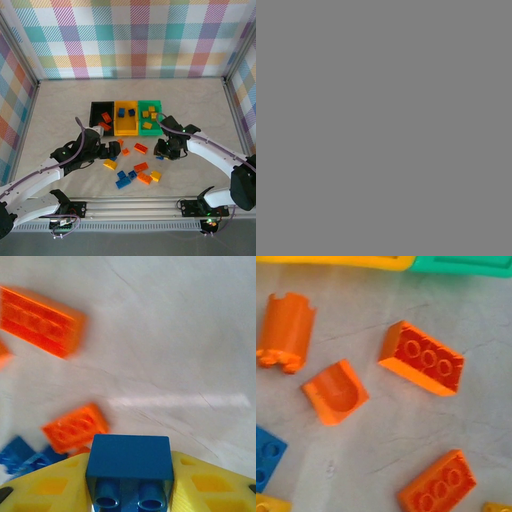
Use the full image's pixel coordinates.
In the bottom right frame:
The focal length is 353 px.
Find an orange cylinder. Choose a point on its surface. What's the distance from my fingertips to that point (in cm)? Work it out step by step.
Where the fingertips would meet: pixel (338, 505), depth ≈ 9.3 cm
Orange cylinder: pixel (285, 331), depth ≈ 20.5 cm
Forward = object depth − fingertip depth = 20.5 − 9.3 = 11.2 cm
Right of the fingertips ≈ -3.0 cm
Down from the fingertips ≈ -5.9 cm
Distance = √(forward² + right² + down²) = √(11.2² + (-3.0)² + (-5.9)²) = 13.0 cm
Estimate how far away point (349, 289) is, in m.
0.27
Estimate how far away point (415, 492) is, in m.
0.25
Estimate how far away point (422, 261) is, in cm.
25.3
